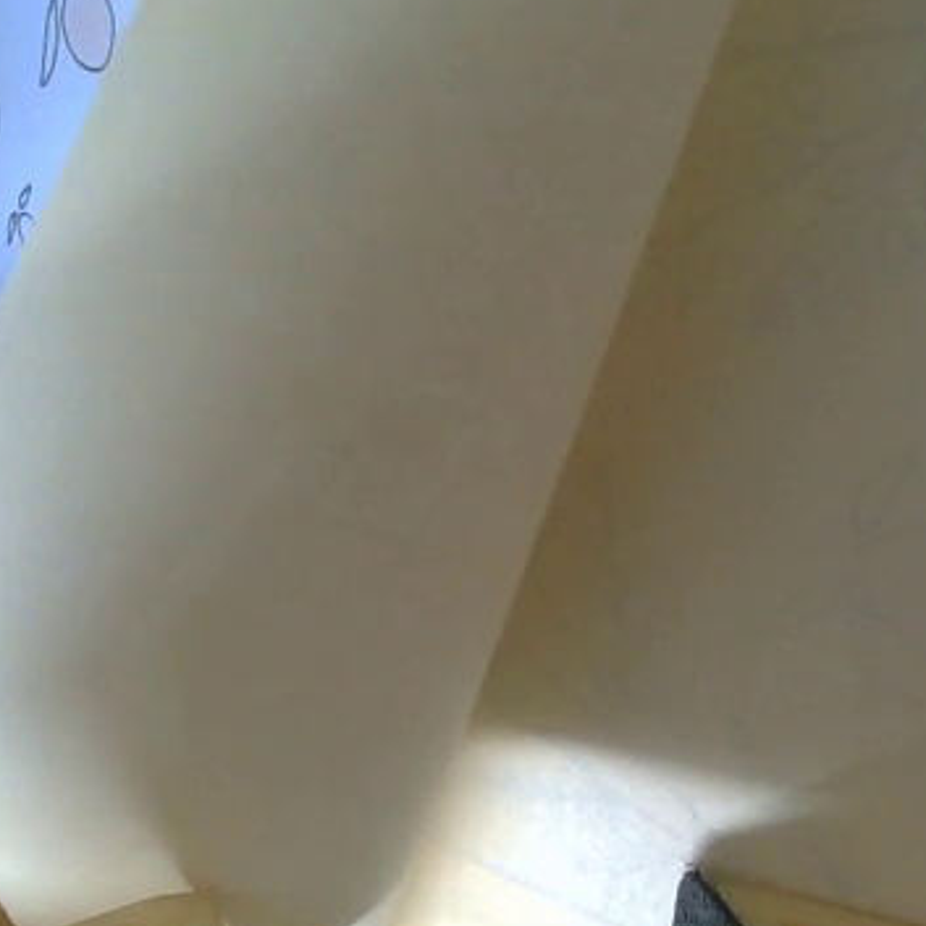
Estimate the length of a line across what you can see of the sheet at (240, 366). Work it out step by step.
Physical span ≈ 4.8 cm
Edges: (10, 281), (553, 483)
Apparent span = √((553 - 10)² + (483 - 281)²) = 579 px
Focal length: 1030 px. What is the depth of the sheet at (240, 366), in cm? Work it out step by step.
Depth = focal length · physical span / apparent span = 1030 · 4.8 / 579 = 8.5 cm
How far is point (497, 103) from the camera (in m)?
0.070
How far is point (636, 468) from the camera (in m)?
0.083
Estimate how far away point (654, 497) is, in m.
0.083
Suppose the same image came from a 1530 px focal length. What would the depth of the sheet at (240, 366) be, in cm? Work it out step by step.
Depth = focal length · physical span / apparent span = 1530 · 4.8 / 579 = 12.7 cm
